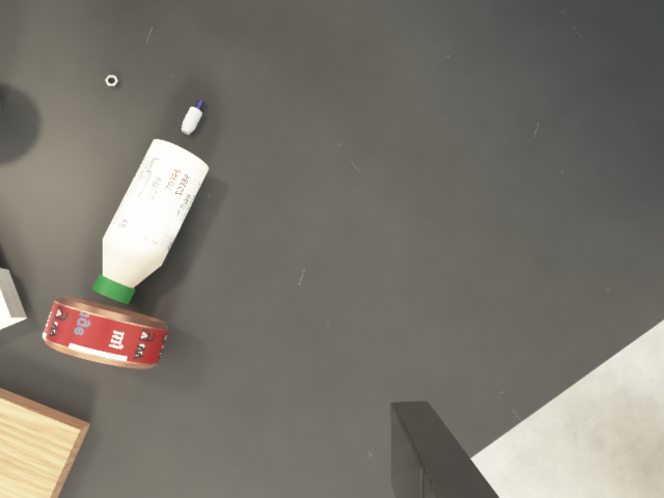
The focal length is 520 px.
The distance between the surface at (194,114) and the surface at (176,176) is 76 mm.
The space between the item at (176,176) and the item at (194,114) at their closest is 25 mm.
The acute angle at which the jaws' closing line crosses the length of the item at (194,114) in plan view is 64°.
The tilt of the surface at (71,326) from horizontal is 19°.
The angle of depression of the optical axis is 79°.
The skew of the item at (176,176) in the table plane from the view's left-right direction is 67°.
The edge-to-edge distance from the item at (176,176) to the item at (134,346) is 6 mm.
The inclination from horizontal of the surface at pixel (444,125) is 0°.
